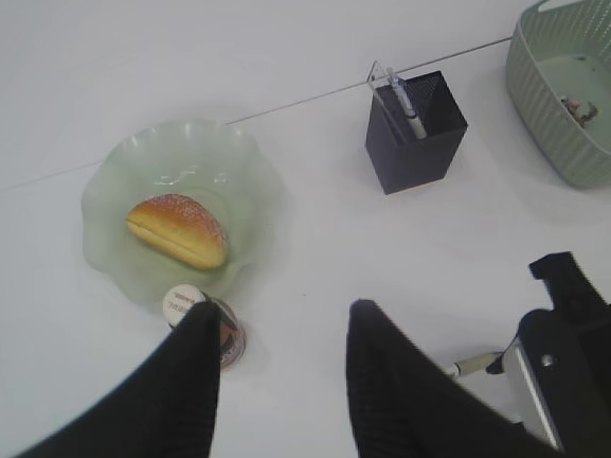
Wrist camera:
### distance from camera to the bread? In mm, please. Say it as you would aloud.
Five hundred thirty-four millimetres.

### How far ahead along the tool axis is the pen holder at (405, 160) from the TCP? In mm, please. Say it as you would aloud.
Four hundred nine millimetres.

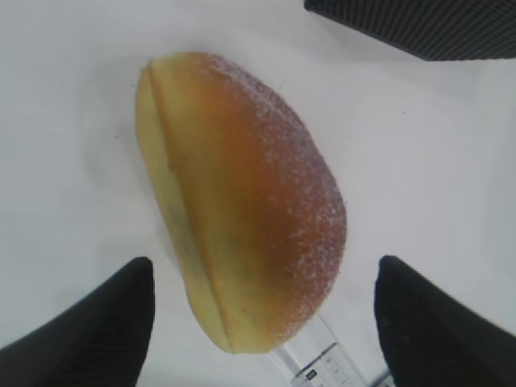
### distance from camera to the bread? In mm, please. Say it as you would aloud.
One hundred fourteen millimetres.

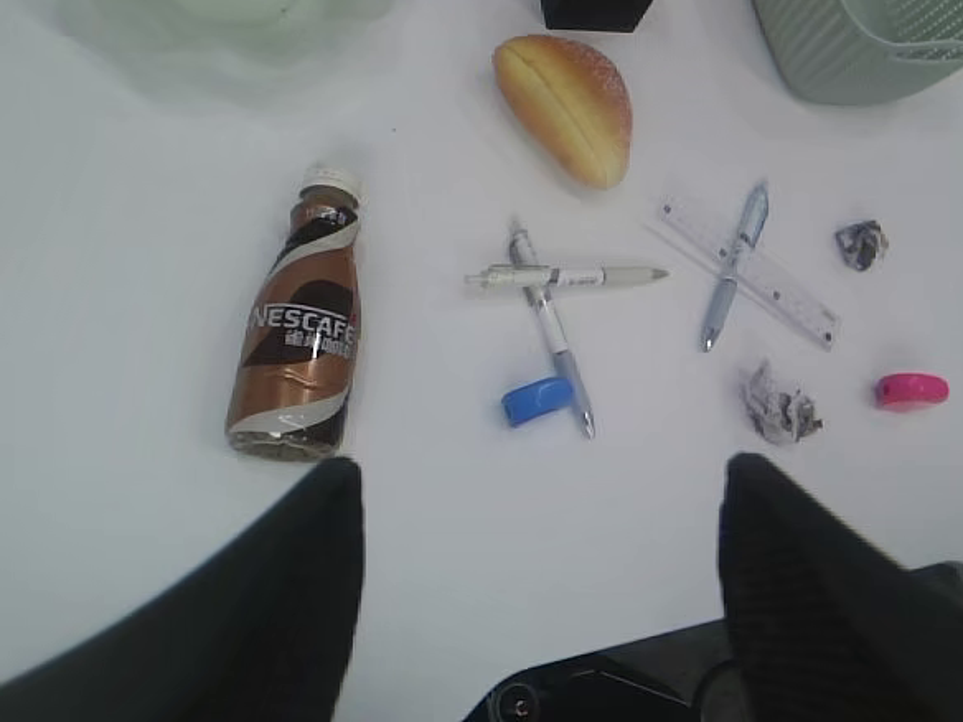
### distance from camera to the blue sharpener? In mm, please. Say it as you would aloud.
Four hundred fifty-five millimetres.

